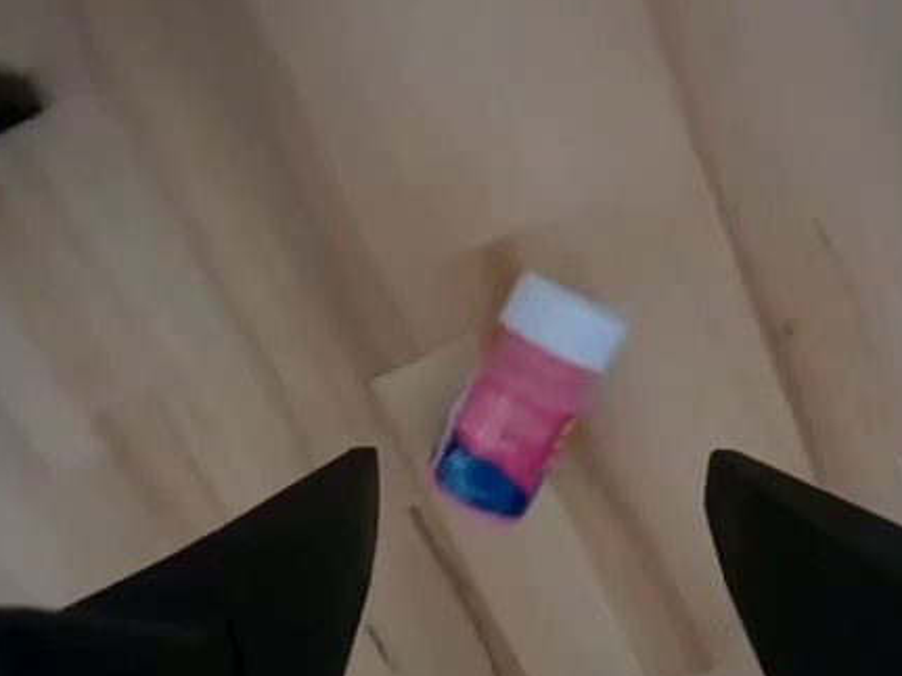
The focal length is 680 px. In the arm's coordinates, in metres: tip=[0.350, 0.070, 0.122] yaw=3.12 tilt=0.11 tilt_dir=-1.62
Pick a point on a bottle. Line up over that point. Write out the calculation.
Bottle: pixel (522, 400)
Spot straight below the gripper: (530, 353)
Error right in the picture: about -0.003 m
Error up in the picture: about -0.014 m
Picture right, in the arm's axes = (cos(yaw), sin(yaw)) = (cos(3.12), sin(3.12)) = (-1.000, 0.022)
Picture up, in the arm's axes = (-sin(yaw), cos(yaw)) = (-0.022, -1.000)
Move = error right * picture right + error up * picture up = -0.003 * (-1.000, 0.022) + (-0.014) * (-0.022, -1.000) = (0.003, 0.014) m
Goal = tip + move = (0.350, 0.070) + (0.003, 0.014) = (0.353, 0.084) m
Distance to move = sqrt(0.003^2 + 0.014^2) = 0.014 m
Already lined up (within 0.02 m)? 0.014 < 0.02, so yes
